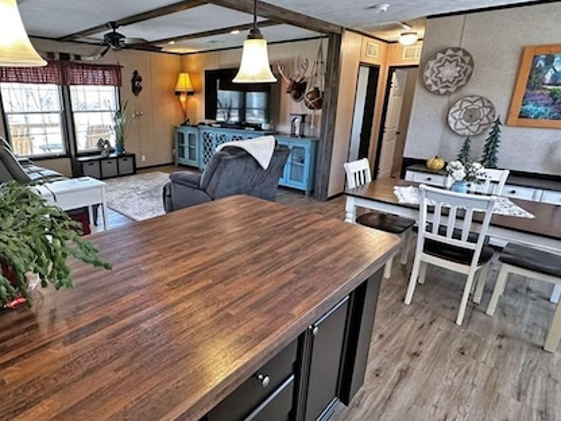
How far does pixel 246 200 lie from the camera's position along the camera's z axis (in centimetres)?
208

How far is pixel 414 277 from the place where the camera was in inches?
107

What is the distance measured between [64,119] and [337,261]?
19.5ft

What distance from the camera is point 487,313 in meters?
2.73

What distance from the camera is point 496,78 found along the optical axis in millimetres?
3908

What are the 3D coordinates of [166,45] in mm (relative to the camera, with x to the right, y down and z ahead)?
(-2096, -3010, 5837)

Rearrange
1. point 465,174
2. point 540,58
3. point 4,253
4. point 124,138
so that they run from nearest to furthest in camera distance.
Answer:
point 4,253, point 465,174, point 540,58, point 124,138

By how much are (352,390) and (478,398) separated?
29.9 inches

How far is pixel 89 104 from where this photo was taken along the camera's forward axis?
5.68 m

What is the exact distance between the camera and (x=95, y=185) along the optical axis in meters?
3.05

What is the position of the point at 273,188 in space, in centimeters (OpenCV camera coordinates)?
(-12, -27, 410)

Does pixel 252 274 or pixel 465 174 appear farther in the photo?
pixel 465 174

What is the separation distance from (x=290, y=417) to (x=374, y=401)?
78cm

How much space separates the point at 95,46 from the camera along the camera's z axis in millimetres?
5496

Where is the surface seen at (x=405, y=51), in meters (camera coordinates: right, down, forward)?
(1.91, -2.53, 5.77)

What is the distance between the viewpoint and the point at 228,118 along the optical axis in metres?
6.32

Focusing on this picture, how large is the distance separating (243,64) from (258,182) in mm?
1920

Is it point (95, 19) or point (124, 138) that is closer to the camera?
point (95, 19)

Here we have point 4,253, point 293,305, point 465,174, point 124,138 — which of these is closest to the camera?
point 4,253

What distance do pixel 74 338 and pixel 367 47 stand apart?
18.2 feet

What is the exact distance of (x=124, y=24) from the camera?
12.9 feet

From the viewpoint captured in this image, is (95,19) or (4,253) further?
(95,19)

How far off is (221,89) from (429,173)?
3982mm
